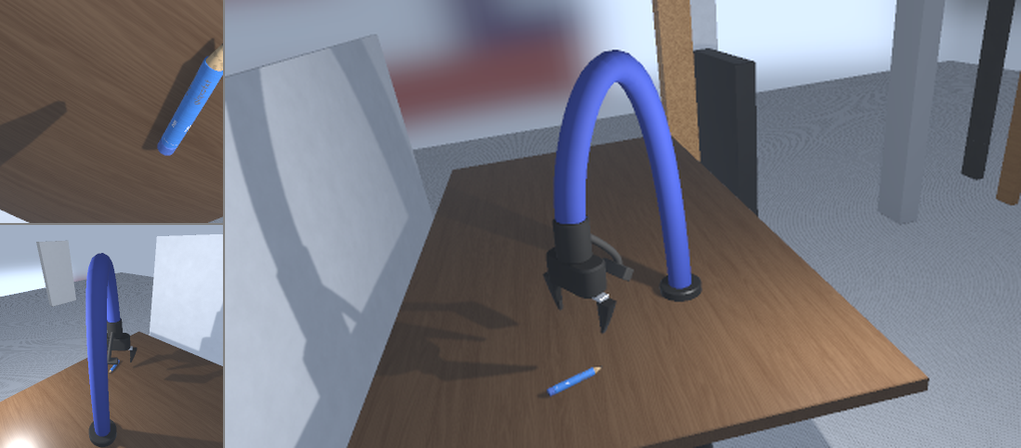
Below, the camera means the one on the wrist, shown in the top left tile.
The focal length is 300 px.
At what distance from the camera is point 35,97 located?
0.712 ft

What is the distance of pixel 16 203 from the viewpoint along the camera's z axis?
39.4 centimetres

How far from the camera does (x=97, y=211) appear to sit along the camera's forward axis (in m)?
0.353

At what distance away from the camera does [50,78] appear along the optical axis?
0.199 metres

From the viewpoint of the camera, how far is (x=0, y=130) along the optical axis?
0.261m
